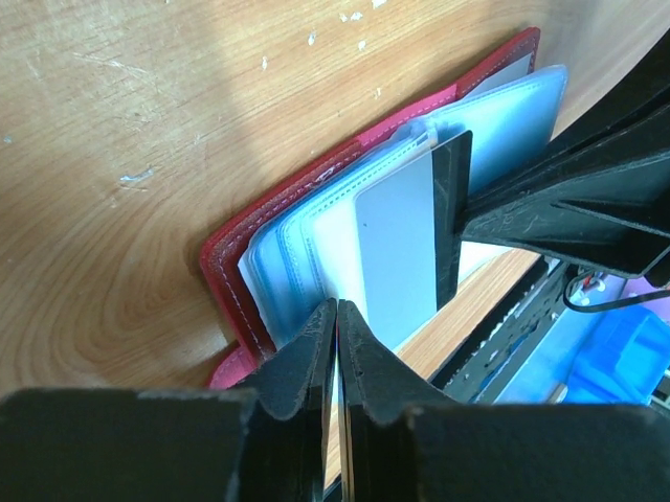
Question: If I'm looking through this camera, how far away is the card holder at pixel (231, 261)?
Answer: 11.5 centimetres

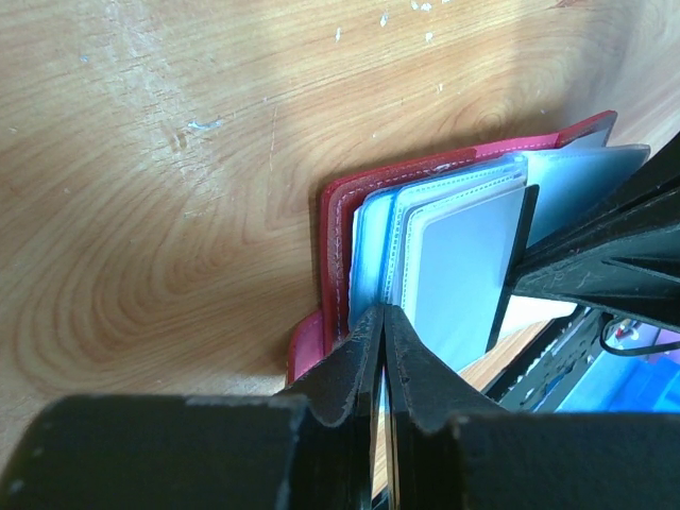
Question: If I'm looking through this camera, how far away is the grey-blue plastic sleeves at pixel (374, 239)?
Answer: 12.7 centimetres

